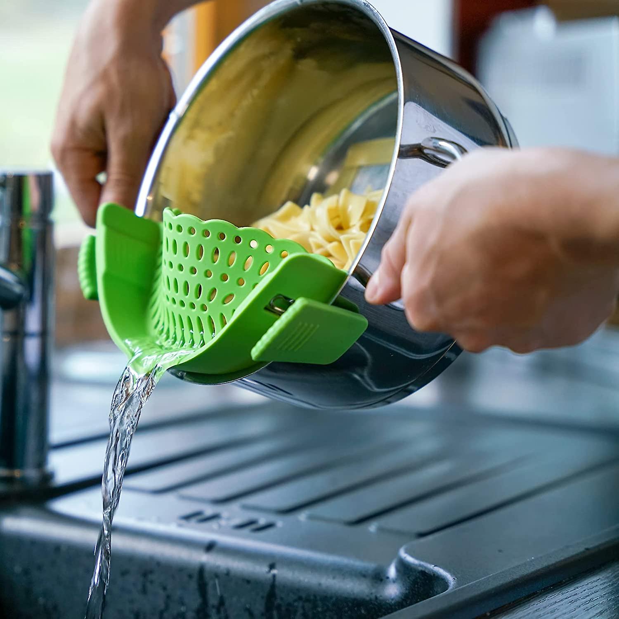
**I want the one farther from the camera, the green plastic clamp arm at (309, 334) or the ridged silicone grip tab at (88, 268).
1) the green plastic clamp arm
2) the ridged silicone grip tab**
2

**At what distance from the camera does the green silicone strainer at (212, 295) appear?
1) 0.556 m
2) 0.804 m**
2

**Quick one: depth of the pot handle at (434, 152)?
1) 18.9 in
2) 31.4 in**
2

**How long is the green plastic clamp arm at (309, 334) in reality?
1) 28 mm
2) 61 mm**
2

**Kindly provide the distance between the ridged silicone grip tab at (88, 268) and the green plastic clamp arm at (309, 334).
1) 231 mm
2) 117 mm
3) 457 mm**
1

